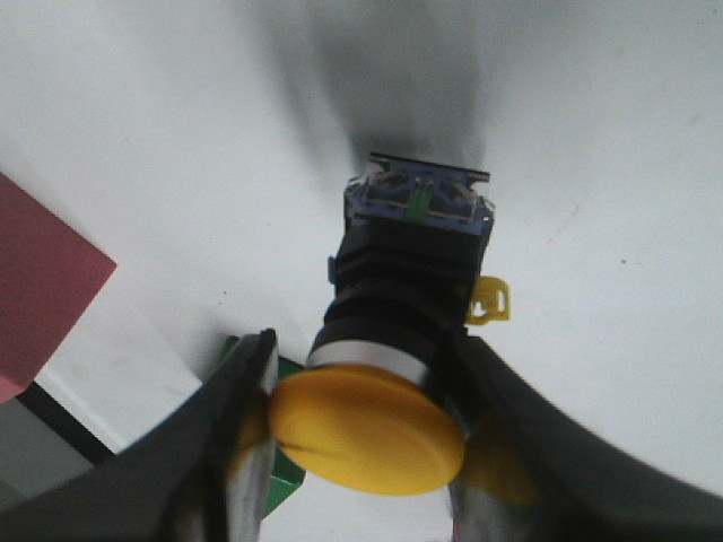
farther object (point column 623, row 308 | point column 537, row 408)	Point column 623, row 308
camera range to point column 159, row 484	6.5cm
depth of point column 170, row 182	19.0cm
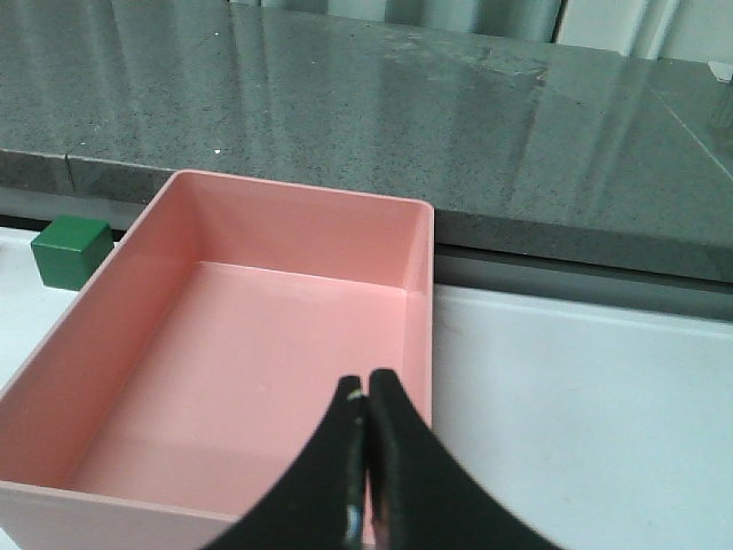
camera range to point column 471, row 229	53.8cm
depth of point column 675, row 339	55.3cm
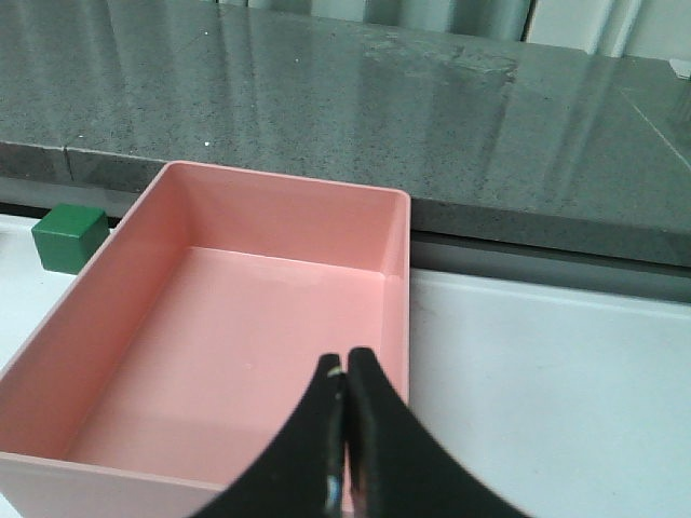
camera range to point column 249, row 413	41.3cm
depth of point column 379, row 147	61.0cm
